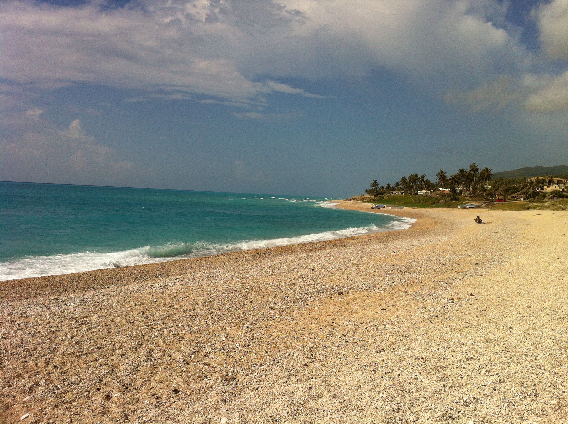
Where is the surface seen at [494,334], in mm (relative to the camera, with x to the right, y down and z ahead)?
(4817, 2806, 6984)

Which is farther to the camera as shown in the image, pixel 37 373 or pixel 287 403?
pixel 37 373

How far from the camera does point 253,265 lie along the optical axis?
16.4 meters

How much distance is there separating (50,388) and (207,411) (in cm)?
345

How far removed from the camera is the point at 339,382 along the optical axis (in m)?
5.82

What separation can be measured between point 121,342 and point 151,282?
5967mm

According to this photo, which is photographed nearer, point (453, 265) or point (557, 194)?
point (453, 265)

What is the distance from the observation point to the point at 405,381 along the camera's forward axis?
559 cm

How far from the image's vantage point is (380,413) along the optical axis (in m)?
4.82

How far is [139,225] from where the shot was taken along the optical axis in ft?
117

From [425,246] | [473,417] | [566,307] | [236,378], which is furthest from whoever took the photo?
[425,246]

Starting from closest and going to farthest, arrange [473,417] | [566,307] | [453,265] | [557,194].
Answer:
[473,417] → [566,307] → [453,265] → [557,194]

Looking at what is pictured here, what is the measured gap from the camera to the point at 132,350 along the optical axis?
24.4 ft

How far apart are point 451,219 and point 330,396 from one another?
5076 cm

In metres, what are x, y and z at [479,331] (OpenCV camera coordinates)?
(4.62, 2.83, 7.21)

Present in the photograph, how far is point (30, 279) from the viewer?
570 inches

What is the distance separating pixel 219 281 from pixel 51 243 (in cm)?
1819

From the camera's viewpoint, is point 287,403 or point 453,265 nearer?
point 287,403

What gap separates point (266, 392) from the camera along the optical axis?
18.8 ft

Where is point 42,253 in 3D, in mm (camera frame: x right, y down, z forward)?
(-16006, 2722, 20219)

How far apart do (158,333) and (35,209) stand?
57.3 metres

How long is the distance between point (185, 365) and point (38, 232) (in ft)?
93.8

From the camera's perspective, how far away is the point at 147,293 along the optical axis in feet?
37.8
